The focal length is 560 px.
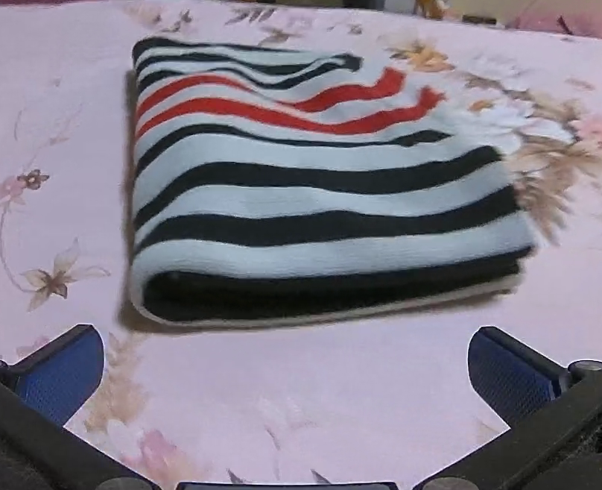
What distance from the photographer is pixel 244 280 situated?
25.5cm

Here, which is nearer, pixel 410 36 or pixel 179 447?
pixel 179 447

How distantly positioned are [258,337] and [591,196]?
292 mm

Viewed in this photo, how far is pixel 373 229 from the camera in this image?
0.280 m

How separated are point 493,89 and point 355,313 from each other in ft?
1.176

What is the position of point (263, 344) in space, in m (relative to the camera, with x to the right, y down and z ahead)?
(-0.018, 0.048, 0.266)

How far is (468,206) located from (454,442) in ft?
0.426

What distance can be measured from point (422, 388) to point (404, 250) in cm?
6.8

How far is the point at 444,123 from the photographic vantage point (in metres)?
0.365

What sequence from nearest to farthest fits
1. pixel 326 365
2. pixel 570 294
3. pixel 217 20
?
pixel 326 365
pixel 570 294
pixel 217 20

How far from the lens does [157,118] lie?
0.335 m

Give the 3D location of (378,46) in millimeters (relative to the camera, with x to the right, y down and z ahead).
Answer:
(85, -210, 571)

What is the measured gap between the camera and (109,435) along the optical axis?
0.708ft

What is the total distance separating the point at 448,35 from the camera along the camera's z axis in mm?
622

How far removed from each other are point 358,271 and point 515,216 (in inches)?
3.78

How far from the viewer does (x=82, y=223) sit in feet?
1.029

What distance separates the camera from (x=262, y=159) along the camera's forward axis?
0.303 meters

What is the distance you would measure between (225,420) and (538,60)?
57.2 cm

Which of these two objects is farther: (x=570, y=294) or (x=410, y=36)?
(x=410, y=36)

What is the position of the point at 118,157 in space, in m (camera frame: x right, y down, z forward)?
(-0.124, -0.058, 0.365)

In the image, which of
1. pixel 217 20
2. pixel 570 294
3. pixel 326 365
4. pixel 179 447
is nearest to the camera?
pixel 179 447

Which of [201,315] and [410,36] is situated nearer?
[201,315]

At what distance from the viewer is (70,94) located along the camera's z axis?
0.415 m
